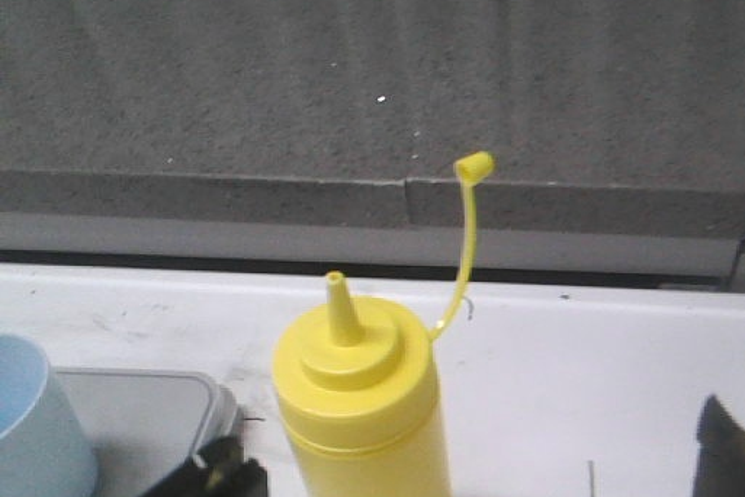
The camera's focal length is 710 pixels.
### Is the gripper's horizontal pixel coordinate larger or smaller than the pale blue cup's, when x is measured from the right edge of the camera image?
Smaller.

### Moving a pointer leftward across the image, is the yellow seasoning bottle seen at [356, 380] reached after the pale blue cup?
No.

